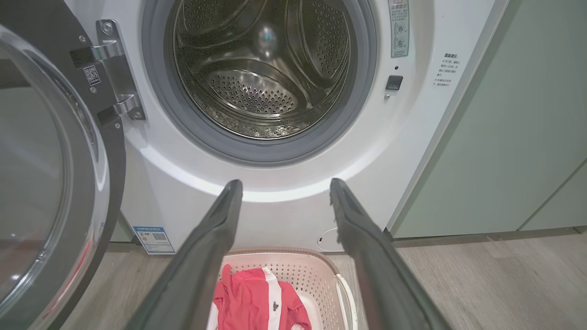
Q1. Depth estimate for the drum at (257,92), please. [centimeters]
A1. It's roughly 73.0 centimeters from the lens.

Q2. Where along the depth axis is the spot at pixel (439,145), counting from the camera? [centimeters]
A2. The depth is 43.0 centimeters.

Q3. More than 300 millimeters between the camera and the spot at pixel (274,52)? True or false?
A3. true

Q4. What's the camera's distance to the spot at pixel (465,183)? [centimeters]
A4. Close to 49.3 centimeters.

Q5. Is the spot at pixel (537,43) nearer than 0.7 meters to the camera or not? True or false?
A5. true

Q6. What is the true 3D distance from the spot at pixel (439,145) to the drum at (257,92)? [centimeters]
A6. 52.9 centimeters

